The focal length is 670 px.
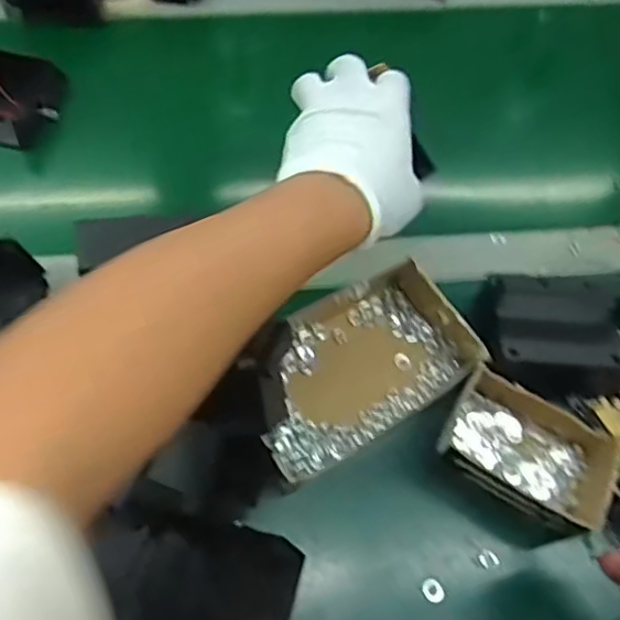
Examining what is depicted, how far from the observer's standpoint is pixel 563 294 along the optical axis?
19.85 inches

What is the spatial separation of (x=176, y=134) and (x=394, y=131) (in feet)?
1.514

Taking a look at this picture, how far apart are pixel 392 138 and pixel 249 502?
0.832 ft

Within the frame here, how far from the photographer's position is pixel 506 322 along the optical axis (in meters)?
0.504

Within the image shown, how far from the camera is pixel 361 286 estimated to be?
552 mm

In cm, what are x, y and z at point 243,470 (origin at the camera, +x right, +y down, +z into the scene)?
(-4.4, 10.3, 43.4)

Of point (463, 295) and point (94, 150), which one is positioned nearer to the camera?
point (463, 295)

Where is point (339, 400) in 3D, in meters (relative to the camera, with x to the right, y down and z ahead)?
(0.020, 0.067, 0.512)

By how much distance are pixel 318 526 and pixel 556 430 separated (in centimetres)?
18.6

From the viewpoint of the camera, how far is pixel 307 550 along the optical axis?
456 millimetres

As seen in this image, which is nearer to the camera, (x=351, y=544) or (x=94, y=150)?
(x=351, y=544)

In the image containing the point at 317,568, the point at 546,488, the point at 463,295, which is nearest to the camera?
the point at 317,568

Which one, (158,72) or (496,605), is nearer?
(496,605)

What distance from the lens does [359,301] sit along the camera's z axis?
0.546 m

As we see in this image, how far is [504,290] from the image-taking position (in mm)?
502

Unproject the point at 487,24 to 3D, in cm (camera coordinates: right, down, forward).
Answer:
(21.9, -36.1, 88.3)

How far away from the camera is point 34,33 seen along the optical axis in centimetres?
67.6

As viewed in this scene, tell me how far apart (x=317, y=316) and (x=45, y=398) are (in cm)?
32.0

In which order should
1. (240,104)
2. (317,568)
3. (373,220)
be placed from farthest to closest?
(240,104) > (317,568) > (373,220)

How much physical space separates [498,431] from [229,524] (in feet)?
0.700

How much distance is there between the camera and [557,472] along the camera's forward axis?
0.505 metres

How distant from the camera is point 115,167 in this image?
857mm

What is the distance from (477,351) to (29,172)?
43.3 centimetres
